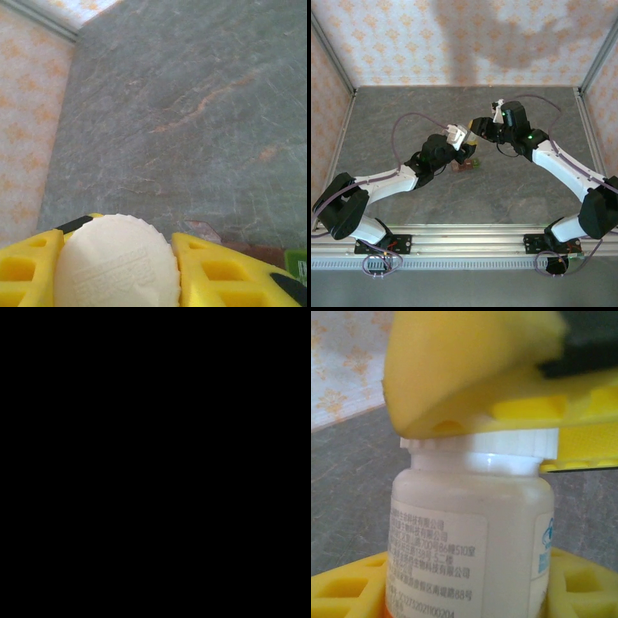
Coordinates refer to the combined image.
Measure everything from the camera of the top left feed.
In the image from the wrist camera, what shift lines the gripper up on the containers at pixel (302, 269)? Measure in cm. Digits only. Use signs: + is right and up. 15.5, -11.1
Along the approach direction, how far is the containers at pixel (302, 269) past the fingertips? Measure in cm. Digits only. 7.8
